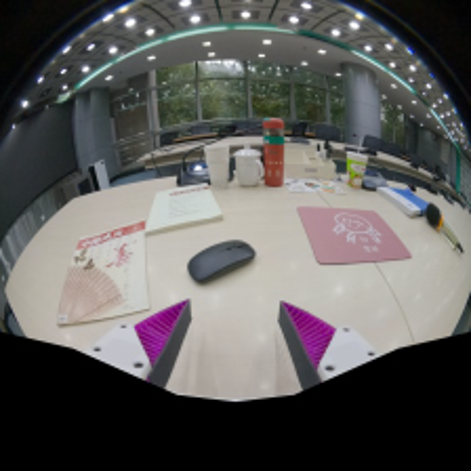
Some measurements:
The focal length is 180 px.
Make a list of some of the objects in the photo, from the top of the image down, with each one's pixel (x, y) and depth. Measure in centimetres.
- red thermos bottle: [272, 129]; 47.8 cm
- white cup: [217, 156]; 51.3 cm
- beige box: [301, 162]; 65.2 cm
- white cup: [356, 162]; 49.8 cm
- white ceramic mug: [249, 169]; 54.3 cm
- sticker sheet: [310, 186]; 58.2 cm
- white paper notepad: [171, 209]; 46.2 cm
- pink mouse pad: [337, 236]; 34.0 cm
- black computer mouse: [211, 263]; 27.2 cm
- sticker sheet: [106, 276]; 27.4 cm

